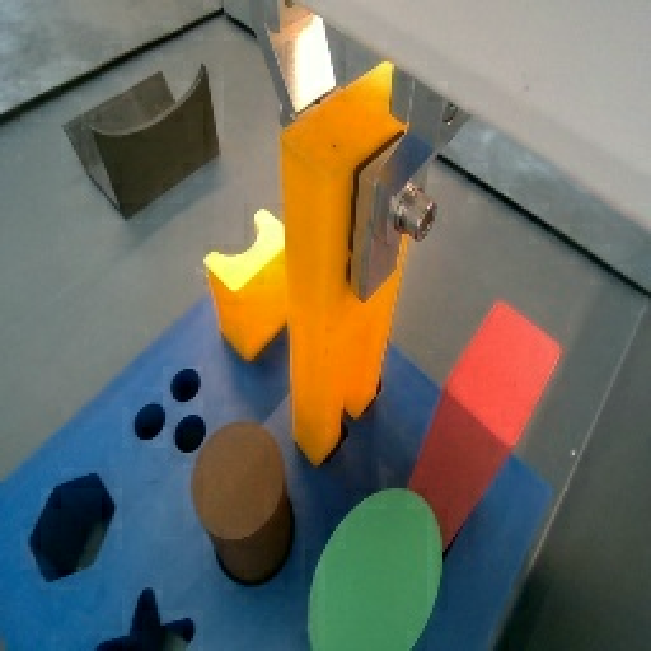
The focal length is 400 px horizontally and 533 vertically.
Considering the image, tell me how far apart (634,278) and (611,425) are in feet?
0.451

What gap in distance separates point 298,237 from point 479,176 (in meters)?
0.350

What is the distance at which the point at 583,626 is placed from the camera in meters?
0.191

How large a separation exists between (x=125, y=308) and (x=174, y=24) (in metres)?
0.399

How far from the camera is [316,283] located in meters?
0.138

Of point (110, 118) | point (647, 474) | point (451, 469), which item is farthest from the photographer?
point (110, 118)

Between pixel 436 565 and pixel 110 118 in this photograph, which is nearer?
pixel 436 565

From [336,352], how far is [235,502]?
0.063 metres

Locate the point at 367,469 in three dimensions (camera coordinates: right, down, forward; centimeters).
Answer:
(2.8, 6.0, 22.4)

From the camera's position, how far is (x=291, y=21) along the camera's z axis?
0.118 metres

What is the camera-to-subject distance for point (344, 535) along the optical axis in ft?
0.354

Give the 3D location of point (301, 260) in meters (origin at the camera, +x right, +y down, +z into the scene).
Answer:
(-0.006, -0.017, 0.137)

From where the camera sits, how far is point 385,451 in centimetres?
22.9

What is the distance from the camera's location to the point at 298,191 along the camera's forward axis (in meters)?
0.120

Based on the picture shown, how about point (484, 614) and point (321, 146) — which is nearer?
point (321, 146)

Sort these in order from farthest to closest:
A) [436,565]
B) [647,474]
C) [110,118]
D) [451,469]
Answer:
[110,118] > [647,474] > [451,469] > [436,565]

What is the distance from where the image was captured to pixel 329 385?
0.583 ft

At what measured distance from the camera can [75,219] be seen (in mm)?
398

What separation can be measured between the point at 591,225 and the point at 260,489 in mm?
363

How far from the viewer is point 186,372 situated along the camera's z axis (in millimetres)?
257

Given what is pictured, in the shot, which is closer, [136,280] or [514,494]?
[514,494]

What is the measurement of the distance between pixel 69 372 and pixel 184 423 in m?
0.139

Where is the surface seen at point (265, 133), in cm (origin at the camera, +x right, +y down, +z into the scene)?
(-6.1, -17.2, 46.7)
